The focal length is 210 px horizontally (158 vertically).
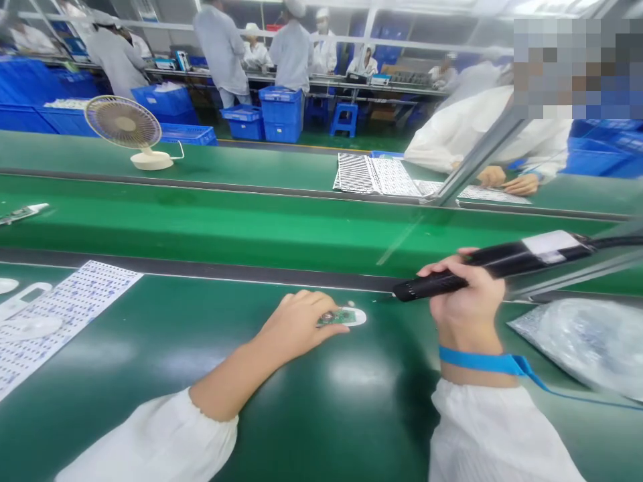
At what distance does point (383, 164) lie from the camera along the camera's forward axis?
80.0 cm

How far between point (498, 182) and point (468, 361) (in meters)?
0.74

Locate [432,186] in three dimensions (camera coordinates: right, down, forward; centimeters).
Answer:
(36.5, -23.9, 69.9)

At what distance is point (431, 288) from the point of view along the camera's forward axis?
0.911ft

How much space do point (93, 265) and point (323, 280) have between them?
1.430 feet

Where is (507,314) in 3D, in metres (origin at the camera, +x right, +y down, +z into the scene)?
(0.325, 0.171, 0.384)

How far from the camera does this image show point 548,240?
21.1cm

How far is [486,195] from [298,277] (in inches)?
28.37

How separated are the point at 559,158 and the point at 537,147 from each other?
3.58 inches

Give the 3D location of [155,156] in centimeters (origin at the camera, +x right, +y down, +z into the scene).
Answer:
(-54.4, -37.0, 64.3)

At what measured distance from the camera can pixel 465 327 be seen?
23.6 cm

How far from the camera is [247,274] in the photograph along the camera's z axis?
0.39 metres

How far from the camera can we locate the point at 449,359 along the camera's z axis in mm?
248

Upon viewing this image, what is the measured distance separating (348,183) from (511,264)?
19.76 inches

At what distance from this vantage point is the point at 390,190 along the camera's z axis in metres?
0.66

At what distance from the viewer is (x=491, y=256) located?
0.24m

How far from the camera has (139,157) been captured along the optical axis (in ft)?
2.06

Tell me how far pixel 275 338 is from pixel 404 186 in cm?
67.1
